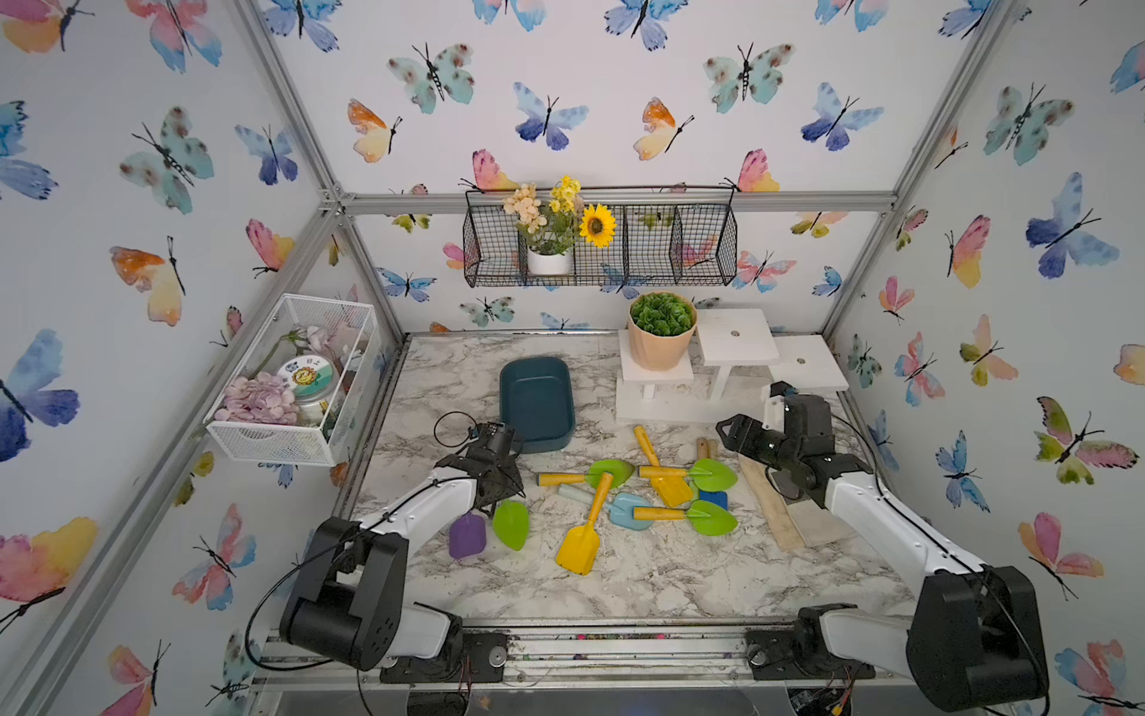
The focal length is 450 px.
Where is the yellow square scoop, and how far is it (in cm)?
(674, 491), 93.9 cm
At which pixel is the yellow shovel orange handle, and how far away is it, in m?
(577, 552), 0.868 m
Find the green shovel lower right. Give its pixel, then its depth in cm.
(708, 517), 88.9 cm
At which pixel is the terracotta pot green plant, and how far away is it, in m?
(661, 324), 0.856 m
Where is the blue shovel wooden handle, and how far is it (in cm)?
(707, 450), 98.1 cm
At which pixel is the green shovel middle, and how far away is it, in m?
(622, 472), 0.962 m
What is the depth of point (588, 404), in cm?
109.2
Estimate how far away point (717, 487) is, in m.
0.949
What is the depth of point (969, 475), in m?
0.795
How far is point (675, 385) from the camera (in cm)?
110.7
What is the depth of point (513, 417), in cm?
105.6
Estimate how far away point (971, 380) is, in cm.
78.6
